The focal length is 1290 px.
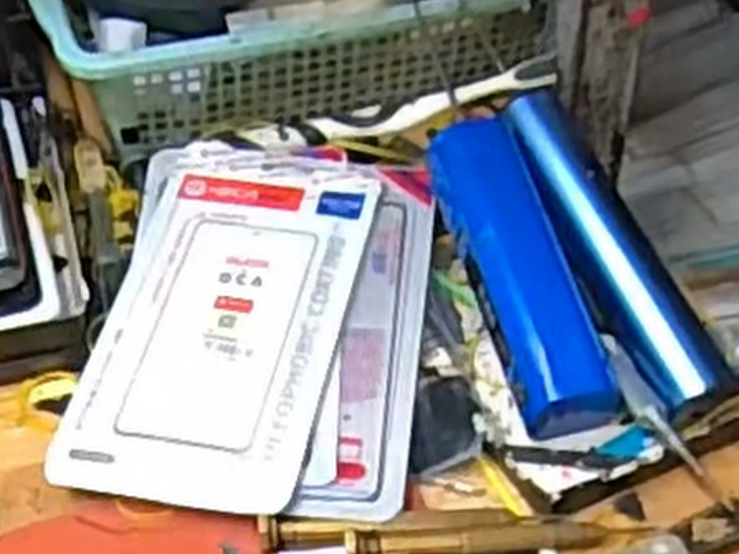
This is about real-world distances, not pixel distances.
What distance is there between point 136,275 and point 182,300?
0.084ft

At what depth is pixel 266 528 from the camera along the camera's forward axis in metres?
0.444

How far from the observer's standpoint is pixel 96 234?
55.7 cm

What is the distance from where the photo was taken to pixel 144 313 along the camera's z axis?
51.2cm

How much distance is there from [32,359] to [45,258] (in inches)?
1.74

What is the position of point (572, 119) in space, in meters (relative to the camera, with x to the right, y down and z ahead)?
(0.084, -0.065, 0.549)

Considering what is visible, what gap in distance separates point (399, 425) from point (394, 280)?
2.85 inches

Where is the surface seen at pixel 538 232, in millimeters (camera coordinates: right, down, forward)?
(64, -17, 504)

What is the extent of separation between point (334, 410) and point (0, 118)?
0.748 feet

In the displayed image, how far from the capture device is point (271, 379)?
1.599 feet

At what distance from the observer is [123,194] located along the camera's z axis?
1.887 feet

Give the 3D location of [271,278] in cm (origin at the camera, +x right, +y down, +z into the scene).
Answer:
(-4.0, 0.1, 52.2)

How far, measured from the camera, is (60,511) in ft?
1.524

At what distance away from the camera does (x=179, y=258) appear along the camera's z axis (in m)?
0.531

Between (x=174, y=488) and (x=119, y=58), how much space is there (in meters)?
0.204

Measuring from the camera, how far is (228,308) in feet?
1.679

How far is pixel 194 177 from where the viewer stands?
0.564 metres
